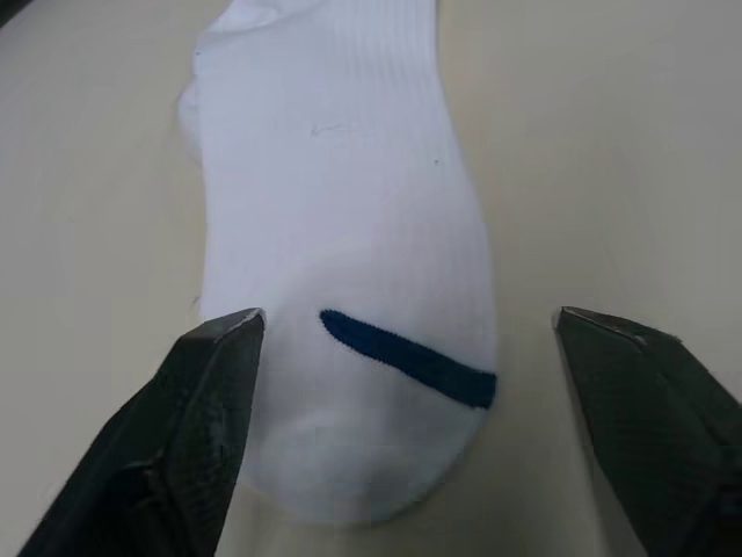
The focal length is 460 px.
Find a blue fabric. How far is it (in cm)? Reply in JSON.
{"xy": [455, 380], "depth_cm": 9.5}
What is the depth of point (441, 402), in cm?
9.3
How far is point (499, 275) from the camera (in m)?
0.11
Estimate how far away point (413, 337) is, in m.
0.10
